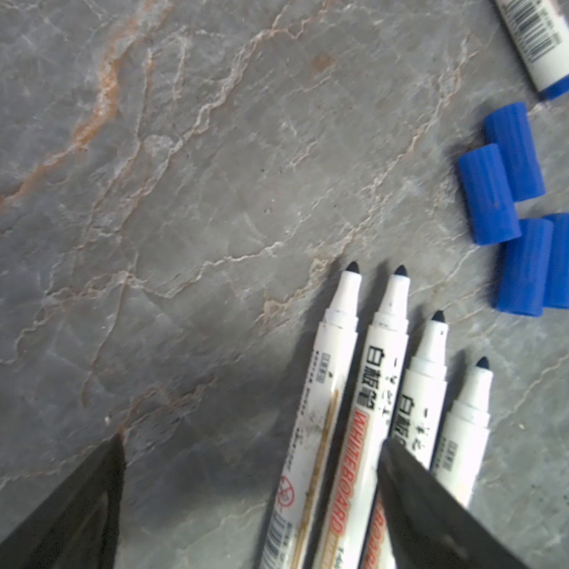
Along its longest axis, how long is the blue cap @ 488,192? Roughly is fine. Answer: About 34 mm
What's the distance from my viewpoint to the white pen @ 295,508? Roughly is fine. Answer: About 110 mm
